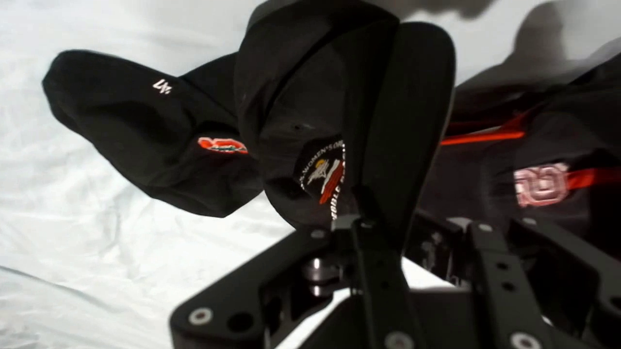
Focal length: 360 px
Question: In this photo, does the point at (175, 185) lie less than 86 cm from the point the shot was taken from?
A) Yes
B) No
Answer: A)

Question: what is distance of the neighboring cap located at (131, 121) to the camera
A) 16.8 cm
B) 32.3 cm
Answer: B)

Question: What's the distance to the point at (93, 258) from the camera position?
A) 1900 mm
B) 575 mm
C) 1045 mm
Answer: B)

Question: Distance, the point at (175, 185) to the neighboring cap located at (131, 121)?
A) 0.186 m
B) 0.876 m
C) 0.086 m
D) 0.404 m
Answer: C)

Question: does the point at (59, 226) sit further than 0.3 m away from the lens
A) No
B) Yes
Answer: B)

